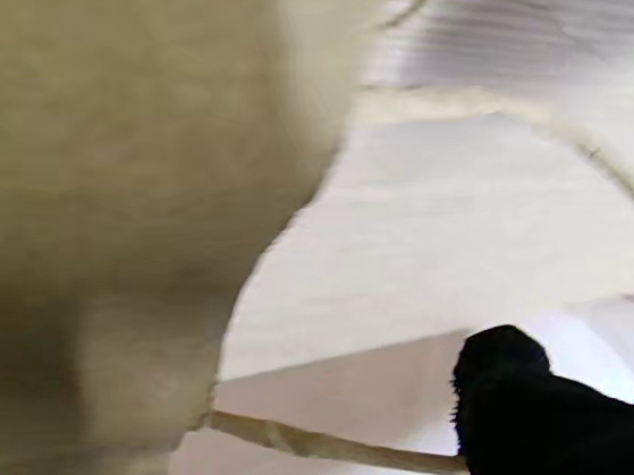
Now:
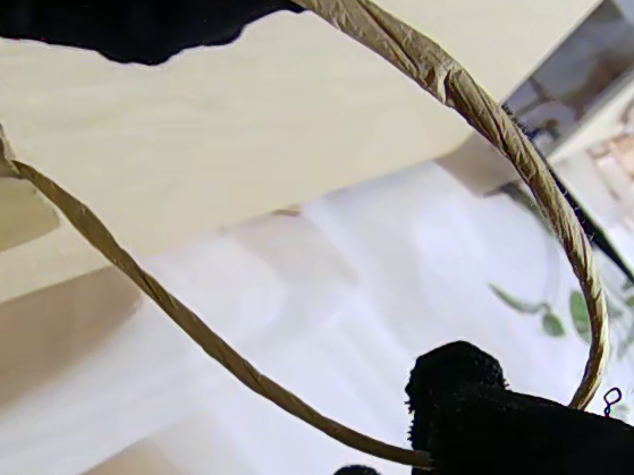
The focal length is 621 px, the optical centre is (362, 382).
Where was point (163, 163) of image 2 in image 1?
[574, 227]
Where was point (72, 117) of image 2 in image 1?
[537, 160]
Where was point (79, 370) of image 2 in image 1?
[423, 436]
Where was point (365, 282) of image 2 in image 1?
out of view
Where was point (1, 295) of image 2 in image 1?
[365, 344]
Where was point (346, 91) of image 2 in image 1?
out of view
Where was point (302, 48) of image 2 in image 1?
out of view
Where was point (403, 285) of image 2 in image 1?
out of view
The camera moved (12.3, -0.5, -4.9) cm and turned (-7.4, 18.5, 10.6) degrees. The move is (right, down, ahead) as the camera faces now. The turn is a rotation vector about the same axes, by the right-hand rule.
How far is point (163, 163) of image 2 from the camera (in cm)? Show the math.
In image 1: (574, 227)
Lens distortion: small
Without the rotation = (574, 227) rotated by (7.4, -18.5, -10.6) degrees = (332, 130)
Shift in x = 332 − 163 = 169 px
Pixels from centre = 332 − 362 = -30 px
Depth = (focal length × move right − pixels from centre × move ahead) ÷ shift = (621 × 12.3 − (-30) × (-4.9)) ÷ 169 = (7638.3 − 147) ÷ 169 = 7491.3 ÷ 169 = 44.3 cm
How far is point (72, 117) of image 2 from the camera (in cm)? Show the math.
In image 1: (537, 160)
Lens distortion: small
Without the rotation = (537, 160) rotated by (7.4, -18.5, -10.6) degrees = (285, 61)
Shift in x = 285 − 72 = 213 px
Pixels from centre = 285 − 362 = -77 px
Depth = (focal length × move right − pixels from centre × move ahead) ÷ shift = (621 × 12.3 − (-77) × (-4.9)) ÷ 213 = (7638.3 − 377.3) ÷ 213 = 7261 ÷ 213 = 34.1 cm
